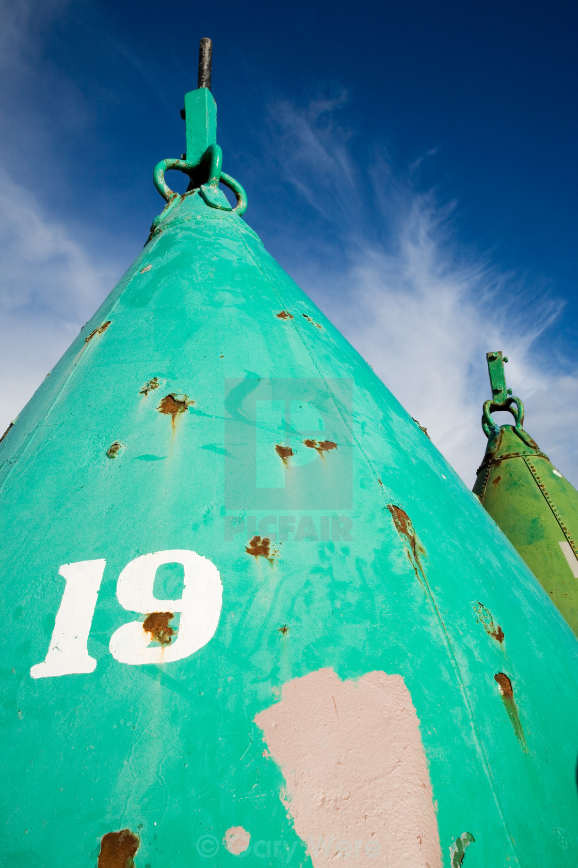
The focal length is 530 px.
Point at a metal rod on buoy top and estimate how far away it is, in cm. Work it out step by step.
Pixel: (205, 62)
Edge pixels: (204, 87), (205, 36)
Size in the image = √((205 − 204)² + (87 − 36)²) = 51 px
Actual size ≈ 19.4 cm
Distance = focal length × actual size ÷ size in the image = 530 × 19.4 ÷ 51 = 201.6 cm
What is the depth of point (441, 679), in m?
0.858
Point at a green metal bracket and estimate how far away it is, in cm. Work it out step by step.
Pixel: (199, 149)
Edge pixels: (201, 40), (206, 203)
Size in the image = √((206 − 201)² + (203 − 40)²) = 163 px
Actual size ≈ 59.3 cm
Distance = focal length × actual size ÷ size in the image = 530 × 59.3 ÷ 163 = 192.8 cm
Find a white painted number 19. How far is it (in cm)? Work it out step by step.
Pixel: (132, 601)
Edge pixels: (32, 667), (221, 585)
Size in the image = √((221 − 32)² + (667 − 585)²) = 206 px
Actual size ≈ 33.6 cm
Distance = focal length × actual size ÷ size in the image = 530 × 33.6 ÷ 206 = 86.4 cm
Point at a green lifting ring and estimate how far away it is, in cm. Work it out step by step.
Pixel: (210, 183)
Edge pixels: (154, 167), (246, 194)
Size in the image = √((246 − 154)² + (194 − 167)²) = 96 px
Actual size ≈ 32.8 cm
Distance = focal length × actual size ÷ size in the image = 530 × 32.8 ÷ 96 = 181.1 cm
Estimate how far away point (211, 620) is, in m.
0.858
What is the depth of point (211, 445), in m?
1.028
